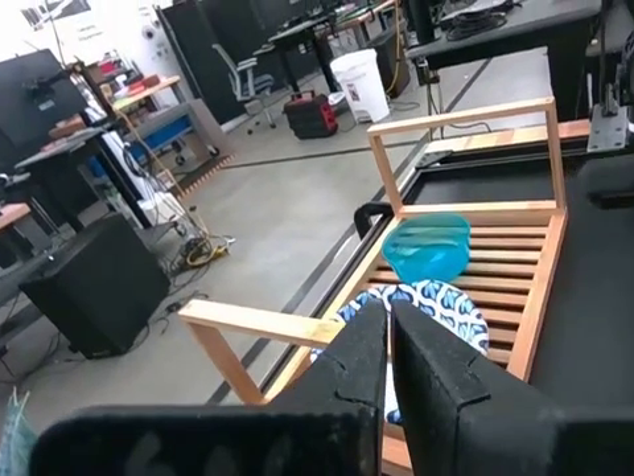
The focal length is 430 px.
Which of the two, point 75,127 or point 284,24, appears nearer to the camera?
point 75,127

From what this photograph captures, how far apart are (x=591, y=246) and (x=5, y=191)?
3.365 meters

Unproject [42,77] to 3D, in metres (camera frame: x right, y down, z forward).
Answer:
(-1.767, -1.038, 2.889)

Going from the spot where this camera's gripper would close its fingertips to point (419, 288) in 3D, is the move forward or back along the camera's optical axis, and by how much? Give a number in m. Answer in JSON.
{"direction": "forward", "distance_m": 0.368}

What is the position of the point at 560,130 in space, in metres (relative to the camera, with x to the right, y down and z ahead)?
(0.436, -0.193, 0.732)

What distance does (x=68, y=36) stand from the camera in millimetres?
4585

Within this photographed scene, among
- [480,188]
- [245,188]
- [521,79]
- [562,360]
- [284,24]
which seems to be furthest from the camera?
[284,24]

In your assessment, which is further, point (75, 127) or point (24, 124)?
point (75, 127)

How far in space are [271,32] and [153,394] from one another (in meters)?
4.020

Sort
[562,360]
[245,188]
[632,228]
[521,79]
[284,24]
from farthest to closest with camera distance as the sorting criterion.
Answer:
1. [284,24]
2. [245,188]
3. [521,79]
4. [632,228]
5. [562,360]

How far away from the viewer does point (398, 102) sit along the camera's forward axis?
445.2cm

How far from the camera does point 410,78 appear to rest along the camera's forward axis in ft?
15.411

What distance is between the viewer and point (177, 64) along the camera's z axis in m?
5.272

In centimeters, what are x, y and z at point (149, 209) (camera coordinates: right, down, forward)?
(-138.9, -23.6, 368.3)

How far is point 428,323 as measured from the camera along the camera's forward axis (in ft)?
0.288

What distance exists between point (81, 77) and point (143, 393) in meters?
2.346

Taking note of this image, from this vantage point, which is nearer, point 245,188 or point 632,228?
point 632,228

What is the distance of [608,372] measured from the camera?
0.358 metres

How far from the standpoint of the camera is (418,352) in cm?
7.5

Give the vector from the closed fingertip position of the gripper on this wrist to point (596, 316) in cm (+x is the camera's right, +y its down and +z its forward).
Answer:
(26.4, 5.9, 30.0)

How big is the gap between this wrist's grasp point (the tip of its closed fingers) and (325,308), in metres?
0.474

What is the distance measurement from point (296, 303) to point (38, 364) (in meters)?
1.690

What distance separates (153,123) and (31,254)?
2.383 m

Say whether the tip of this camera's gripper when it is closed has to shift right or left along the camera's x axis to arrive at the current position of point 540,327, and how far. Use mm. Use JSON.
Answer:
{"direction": "right", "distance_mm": 212}

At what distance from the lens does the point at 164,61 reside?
5201 mm

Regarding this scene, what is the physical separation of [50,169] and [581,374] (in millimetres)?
3407

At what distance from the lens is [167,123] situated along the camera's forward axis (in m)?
4.914
